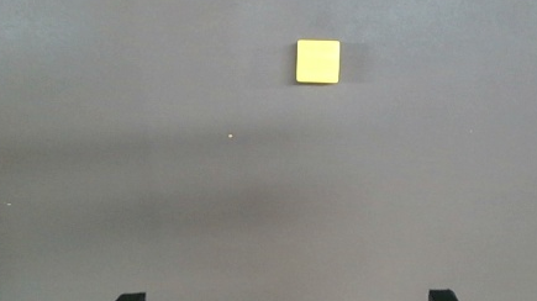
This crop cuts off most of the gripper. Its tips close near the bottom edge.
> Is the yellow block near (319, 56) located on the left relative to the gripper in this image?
no
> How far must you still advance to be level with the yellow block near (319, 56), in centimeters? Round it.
roughly 41 cm
